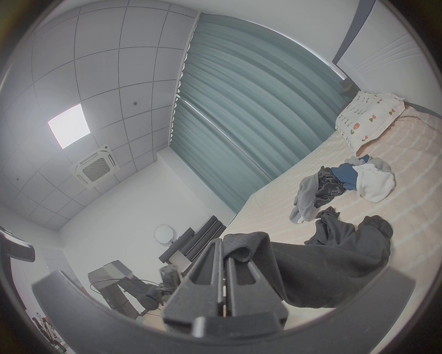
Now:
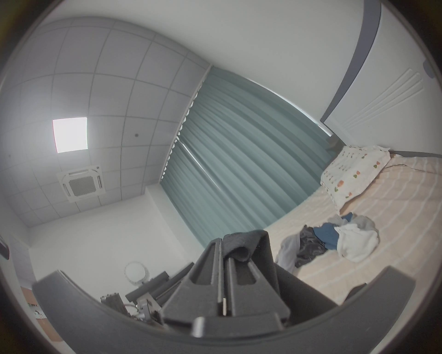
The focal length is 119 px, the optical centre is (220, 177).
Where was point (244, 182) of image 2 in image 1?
[256, 130]
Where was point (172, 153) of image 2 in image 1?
[176, 113]
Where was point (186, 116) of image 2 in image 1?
[183, 71]
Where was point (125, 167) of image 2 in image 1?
[132, 138]
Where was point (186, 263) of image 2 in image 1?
[207, 217]
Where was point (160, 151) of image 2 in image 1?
[163, 113]
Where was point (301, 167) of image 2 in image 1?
[315, 111]
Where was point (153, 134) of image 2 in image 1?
[152, 98]
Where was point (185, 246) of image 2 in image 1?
[205, 201]
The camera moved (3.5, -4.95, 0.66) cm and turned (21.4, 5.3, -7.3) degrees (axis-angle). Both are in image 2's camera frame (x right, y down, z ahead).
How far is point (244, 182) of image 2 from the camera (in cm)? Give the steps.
Match in image 1: (256, 130)
Lens distortion: small
Corrected for the turn = (256, 130) rotated by (-21.4, -5.3, 7.3) degrees = (245, 181)
Parallax in x = 245 - 244 = 1 px, too small to triangulate
Depth by eye ≈ 182.5 cm
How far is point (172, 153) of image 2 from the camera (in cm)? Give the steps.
Match in image 1: (176, 113)
Lens distortion: too large to triangulate
Depth by eye ≈ 277.8 cm
